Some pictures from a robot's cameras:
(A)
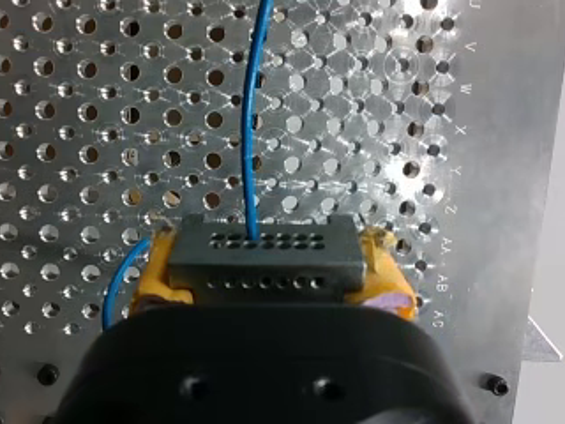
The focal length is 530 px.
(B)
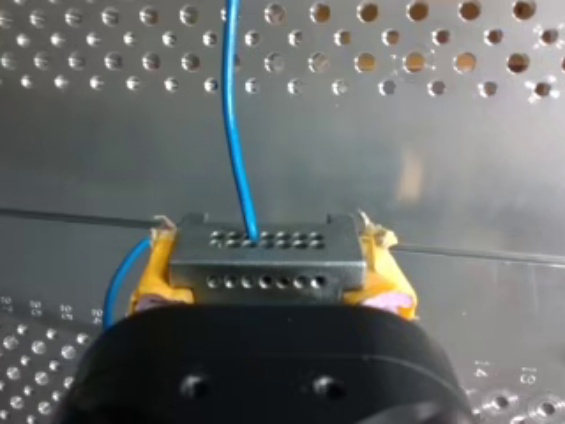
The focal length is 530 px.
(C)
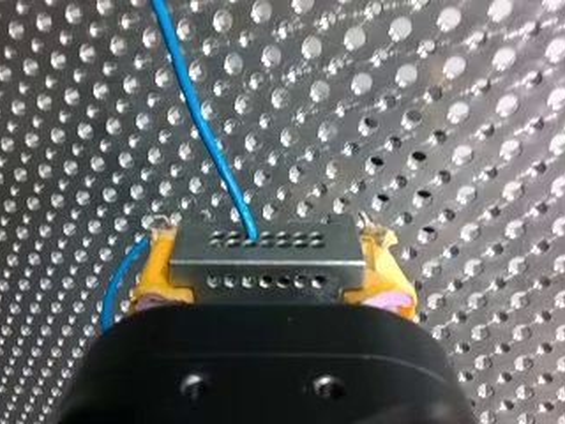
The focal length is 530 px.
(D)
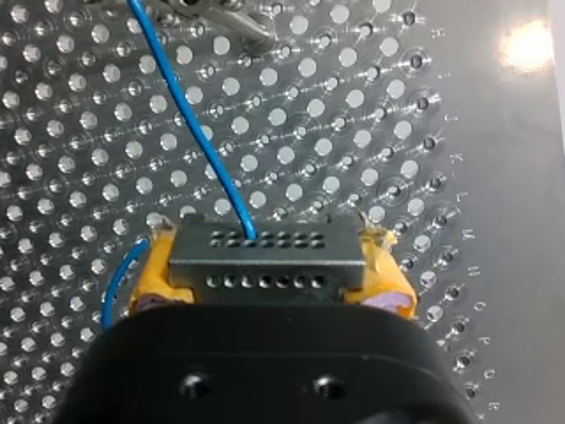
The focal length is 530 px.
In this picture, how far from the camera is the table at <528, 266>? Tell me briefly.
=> The depth is 27.8 cm.
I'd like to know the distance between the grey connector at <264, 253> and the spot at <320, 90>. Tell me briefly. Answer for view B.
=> Roughly 13.5 cm.
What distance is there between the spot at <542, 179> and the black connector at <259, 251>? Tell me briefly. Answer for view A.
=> 21.5 cm or so.
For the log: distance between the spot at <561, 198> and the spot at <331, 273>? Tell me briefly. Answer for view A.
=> The distance is about 23.4 cm.
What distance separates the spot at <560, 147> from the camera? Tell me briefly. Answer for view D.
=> About 26.3 cm from the camera.
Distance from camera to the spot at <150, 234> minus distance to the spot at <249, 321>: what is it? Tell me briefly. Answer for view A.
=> It's 17.9 cm farther away.
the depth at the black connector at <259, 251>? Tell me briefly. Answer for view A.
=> Its depth is about 11.9 cm.
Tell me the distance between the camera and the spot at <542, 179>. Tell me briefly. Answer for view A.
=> Roughly 28.1 cm.
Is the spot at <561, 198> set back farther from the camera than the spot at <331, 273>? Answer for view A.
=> Yes.
